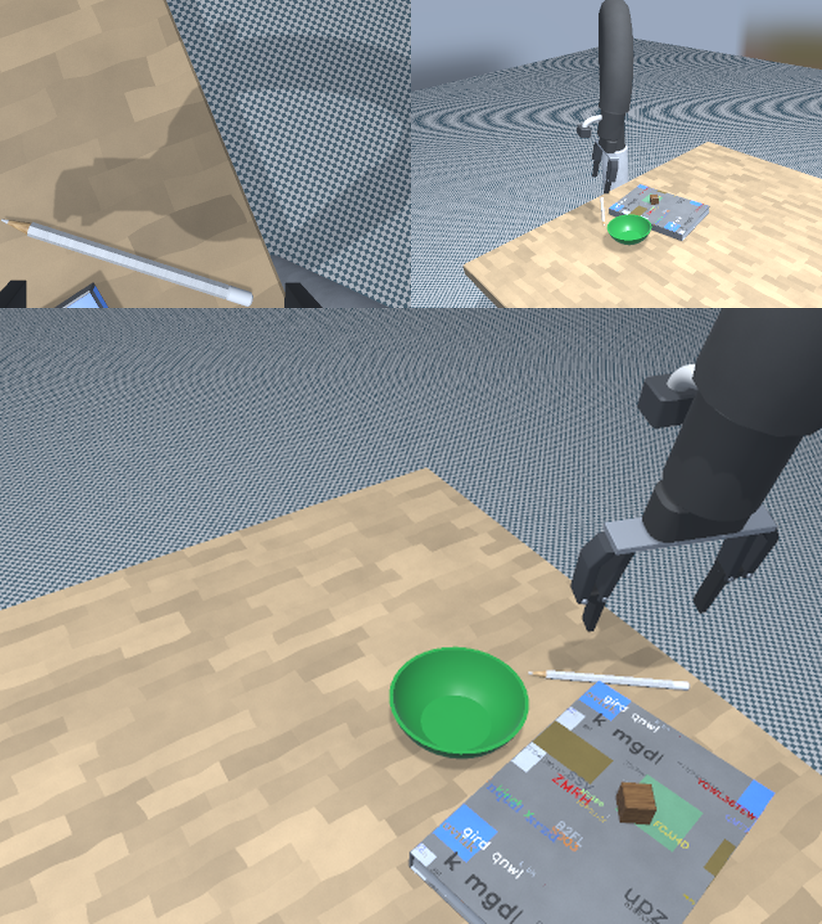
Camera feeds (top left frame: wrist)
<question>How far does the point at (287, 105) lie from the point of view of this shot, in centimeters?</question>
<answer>109.2 cm</answer>
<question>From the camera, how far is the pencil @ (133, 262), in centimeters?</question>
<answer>21.0 cm</answer>
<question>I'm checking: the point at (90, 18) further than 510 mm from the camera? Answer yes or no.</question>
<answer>no</answer>
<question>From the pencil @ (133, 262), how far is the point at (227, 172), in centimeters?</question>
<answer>6.9 cm</answer>
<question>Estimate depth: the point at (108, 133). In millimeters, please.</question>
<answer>221 mm</answer>
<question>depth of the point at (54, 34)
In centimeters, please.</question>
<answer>22.1 cm</answer>
